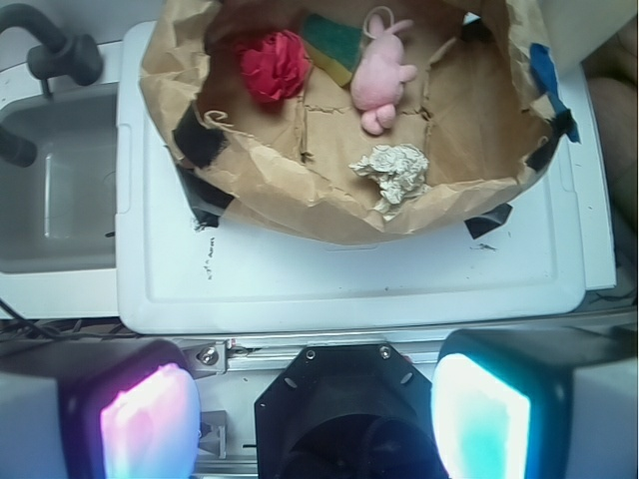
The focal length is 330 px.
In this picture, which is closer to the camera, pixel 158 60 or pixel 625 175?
pixel 158 60

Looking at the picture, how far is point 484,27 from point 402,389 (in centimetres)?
31.1

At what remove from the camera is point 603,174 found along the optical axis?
0.286 meters

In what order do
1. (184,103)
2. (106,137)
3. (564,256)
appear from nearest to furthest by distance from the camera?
(184,103)
(564,256)
(106,137)

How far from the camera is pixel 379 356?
26.0 centimetres

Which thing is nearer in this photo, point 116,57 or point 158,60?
point 158,60

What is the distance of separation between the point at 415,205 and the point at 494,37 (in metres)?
0.219

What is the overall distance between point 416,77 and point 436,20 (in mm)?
57

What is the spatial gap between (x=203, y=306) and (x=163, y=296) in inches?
1.44

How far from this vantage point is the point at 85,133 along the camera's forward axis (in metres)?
0.358

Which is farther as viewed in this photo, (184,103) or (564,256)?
(564,256)

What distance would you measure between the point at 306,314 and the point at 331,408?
0.084 m

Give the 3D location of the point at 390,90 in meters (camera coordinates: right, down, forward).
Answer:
(0.069, -0.121, 0.254)

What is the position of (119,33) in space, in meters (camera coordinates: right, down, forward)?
(-0.185, -0.212, 0.309)

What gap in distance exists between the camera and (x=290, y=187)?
6.48 inches

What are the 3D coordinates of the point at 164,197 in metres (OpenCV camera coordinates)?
(-0.123, -0.042, 0.288)

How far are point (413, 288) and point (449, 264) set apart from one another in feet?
0.123

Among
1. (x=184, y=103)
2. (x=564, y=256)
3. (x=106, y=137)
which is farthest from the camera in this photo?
(x=106, y=137)

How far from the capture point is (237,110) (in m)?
0.291

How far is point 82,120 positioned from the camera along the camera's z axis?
0.344 metres

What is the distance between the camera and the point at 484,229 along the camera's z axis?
0.900 ft

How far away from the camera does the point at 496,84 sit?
0.890 feet

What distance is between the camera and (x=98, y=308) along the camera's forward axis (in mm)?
292
